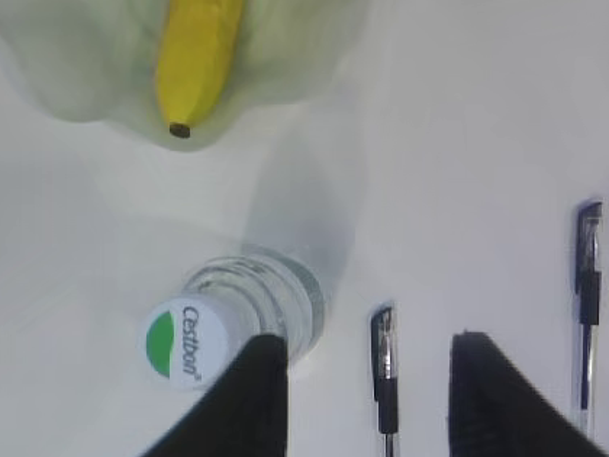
In the camera's view, should the gripper head left or right to get from the bottle at 241,299 to the pen at 382,322?

right

To crop this photo so the bottle at 241,299 is cut out but the pen at 382,322 stays in, which side should be trimmed: left or right?

left

If the pen at 382,322 and the bottle at 241,299 were towed in a line straight toward the camera, would the pen at 382,322 be in front?

no

